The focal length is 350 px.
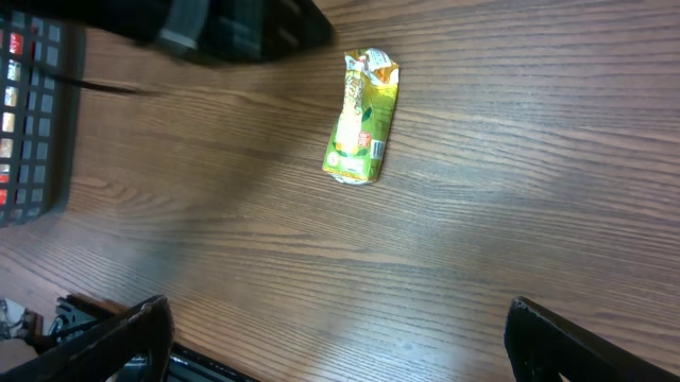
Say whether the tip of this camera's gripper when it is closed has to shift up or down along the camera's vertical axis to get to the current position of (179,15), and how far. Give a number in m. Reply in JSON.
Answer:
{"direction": "up", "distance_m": 0.131}

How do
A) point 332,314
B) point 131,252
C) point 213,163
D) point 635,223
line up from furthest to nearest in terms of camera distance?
1. point 131,252
2. point 213,163
3. point 332,314
4. point 635,223

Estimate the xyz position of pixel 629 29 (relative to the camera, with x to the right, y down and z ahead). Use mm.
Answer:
(264, -144, 308)

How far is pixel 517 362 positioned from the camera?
3.49 inches

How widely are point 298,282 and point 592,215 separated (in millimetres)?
319

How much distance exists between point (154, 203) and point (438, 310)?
0.422 metres

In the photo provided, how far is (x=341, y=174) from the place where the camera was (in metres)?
0.370

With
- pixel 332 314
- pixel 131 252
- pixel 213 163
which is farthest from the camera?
pixel 131 252

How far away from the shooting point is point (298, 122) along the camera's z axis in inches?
16.81

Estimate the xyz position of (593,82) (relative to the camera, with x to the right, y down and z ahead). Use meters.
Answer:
(0.239, -0.100, 0.317)

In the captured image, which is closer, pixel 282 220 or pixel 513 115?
pixel 513 115

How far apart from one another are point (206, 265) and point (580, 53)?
498 millimetres

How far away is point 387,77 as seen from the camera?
366 mm

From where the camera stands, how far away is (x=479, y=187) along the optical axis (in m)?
0.352

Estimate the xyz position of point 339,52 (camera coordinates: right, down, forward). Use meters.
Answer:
(0.003, -0.162, 0.407)

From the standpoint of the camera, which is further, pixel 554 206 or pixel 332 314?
pixel 332 314

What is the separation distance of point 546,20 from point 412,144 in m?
0.173

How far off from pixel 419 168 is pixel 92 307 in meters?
0.561

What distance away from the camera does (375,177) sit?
38.1 centimetres

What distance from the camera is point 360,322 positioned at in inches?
15.66

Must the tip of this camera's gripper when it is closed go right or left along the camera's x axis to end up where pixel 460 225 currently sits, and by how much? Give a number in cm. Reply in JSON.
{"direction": "right", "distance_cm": 12.9}

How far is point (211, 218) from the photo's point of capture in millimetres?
475

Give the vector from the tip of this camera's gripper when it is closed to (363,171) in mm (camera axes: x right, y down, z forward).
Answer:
(28, -53, 262)

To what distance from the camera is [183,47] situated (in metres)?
0.202

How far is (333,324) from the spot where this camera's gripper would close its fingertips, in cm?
34.0

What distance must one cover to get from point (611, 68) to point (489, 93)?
0.104 meters

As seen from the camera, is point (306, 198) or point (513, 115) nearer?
point (513, 115)
